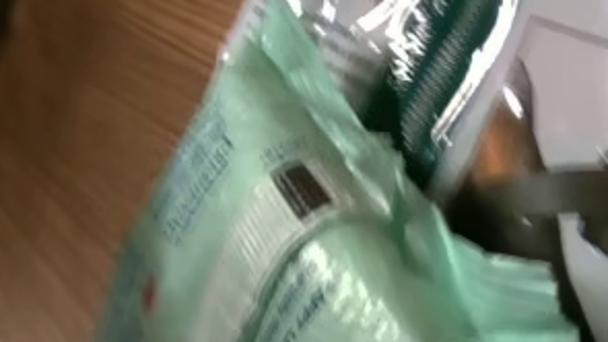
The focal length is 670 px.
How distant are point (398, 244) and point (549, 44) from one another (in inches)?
1.51

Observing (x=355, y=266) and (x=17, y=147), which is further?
(x=17, y=147)

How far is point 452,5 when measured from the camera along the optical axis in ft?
0.366

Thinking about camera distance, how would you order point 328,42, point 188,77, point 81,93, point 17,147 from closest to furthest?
point 328,42, point 188,77, point 81,93, point 17,147

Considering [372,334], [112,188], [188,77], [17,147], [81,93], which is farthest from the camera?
[17,147]

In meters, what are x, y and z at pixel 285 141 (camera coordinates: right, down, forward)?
(-0.003, -0.004, 0.101)

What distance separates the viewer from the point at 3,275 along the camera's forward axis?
28.0 cm

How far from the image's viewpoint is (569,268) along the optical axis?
0.287ft

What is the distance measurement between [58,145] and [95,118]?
2.9 cm

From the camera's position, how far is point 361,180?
0.095 metres

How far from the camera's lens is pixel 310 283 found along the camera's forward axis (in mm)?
84

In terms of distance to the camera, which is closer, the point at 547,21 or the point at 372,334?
the point at 372,334

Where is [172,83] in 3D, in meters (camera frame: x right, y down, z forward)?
(-0.039, -0.026, 0.203)

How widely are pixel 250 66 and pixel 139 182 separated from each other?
0.102 metres

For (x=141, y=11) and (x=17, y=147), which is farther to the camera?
(x=17, y=147)

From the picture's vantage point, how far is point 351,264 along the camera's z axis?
3.21 inches

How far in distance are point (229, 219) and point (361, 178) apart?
0.069 feet

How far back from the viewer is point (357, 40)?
0.127 meters

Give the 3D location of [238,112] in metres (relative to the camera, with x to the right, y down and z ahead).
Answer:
(-0.011, -0.010, 0.110)

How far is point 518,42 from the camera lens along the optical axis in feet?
0.330

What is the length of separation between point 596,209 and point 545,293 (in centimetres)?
1.6

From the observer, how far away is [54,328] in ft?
0.769

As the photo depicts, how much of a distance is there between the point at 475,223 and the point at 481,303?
2.3cm
